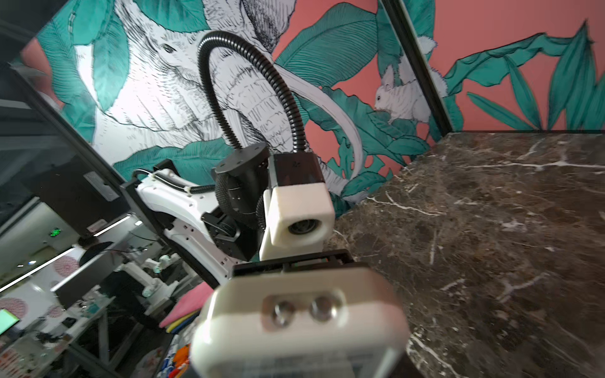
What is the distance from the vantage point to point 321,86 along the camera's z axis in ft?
2.307

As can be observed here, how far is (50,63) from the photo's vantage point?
0.607m

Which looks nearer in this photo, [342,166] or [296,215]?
[296,215]

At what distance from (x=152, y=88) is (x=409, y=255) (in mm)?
832

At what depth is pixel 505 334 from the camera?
0.884ft

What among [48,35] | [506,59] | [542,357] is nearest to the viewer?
[542,357]

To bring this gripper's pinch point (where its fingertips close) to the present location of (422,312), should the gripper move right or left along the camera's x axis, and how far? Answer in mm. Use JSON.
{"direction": "right", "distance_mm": 204}

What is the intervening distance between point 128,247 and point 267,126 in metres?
0.739

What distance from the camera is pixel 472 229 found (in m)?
0.406

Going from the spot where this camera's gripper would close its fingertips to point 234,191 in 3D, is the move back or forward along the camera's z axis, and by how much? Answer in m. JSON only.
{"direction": "forward", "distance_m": 0.110}

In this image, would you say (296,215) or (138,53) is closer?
(296,215)

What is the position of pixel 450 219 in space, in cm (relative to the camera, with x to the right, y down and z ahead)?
(32.4, 4.7, 45.7)

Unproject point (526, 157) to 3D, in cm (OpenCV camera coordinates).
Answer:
(48.8, -7.8, 45.6)

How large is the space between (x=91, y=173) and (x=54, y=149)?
0.381ft

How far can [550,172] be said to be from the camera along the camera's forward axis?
0.397 meters

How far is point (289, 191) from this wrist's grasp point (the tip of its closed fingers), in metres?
0.054

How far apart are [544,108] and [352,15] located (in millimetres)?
554

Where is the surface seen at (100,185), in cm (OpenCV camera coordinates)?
(-71.8, -3.7, 76.0)

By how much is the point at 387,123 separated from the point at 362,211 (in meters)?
0.319

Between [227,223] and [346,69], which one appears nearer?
[227,223]

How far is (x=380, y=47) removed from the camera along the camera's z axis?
698mm

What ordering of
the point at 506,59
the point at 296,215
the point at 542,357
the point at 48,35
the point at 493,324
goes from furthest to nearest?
the point at 48,35, the point at 506,59, the point at 493,324, the point at 542,357, the point at 296,215

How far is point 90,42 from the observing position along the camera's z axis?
0.602m

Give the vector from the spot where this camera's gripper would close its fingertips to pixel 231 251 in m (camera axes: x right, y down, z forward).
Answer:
(-0.087, 0.017, 0.179)

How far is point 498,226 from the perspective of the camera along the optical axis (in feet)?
1.244

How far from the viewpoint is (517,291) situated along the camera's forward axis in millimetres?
294

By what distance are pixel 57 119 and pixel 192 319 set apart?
0.908 metres
